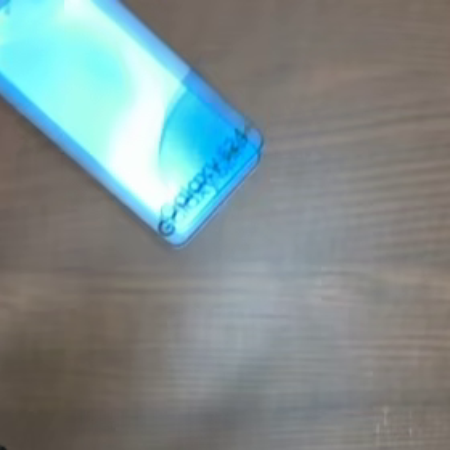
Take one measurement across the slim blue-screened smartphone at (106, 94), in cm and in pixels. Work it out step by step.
Physical size ≈ 7.7 cm
Endpoints: (61, 146), (156, 38)
Apparent size = √((156 − 61)² + (146 − 38)²) = 144 px
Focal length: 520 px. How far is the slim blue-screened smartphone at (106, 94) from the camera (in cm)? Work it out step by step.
Depth = focal length × physical size ÷ apparent size = 520 × 7.7 ÷ 144 = 27.8 cm
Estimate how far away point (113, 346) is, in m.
0.273
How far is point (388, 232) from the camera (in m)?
0.306
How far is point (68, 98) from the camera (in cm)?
26.7
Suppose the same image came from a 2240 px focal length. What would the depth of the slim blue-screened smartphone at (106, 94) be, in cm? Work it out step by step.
Depth = focal length × physical size ÷ apparent size = 2240 × 7.7 ÷ 144 = 119.8 cm
